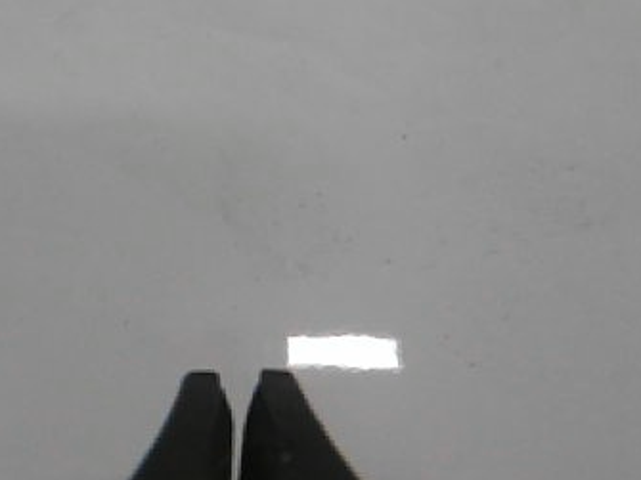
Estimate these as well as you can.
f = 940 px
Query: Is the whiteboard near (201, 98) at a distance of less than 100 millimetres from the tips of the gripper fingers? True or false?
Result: True.
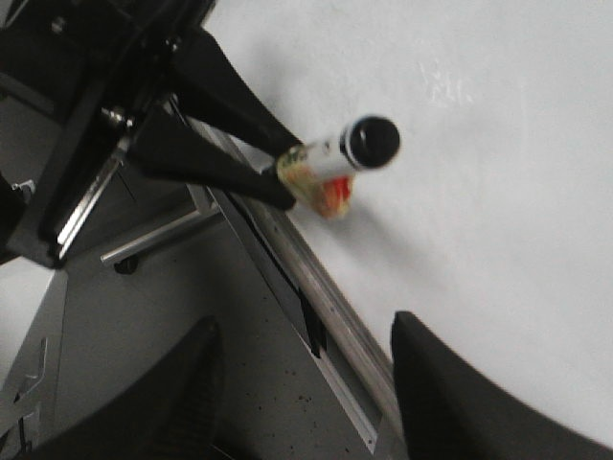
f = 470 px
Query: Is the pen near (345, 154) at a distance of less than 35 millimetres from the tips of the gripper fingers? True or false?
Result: False.
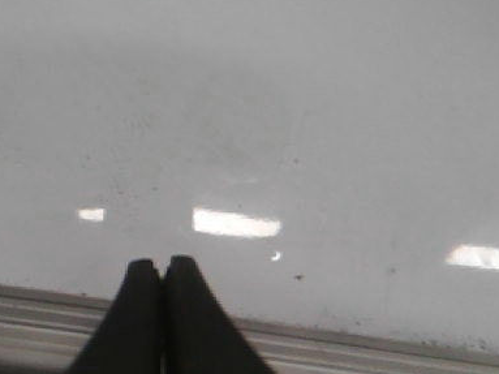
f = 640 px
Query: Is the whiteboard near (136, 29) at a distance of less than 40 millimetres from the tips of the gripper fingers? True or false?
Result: False.
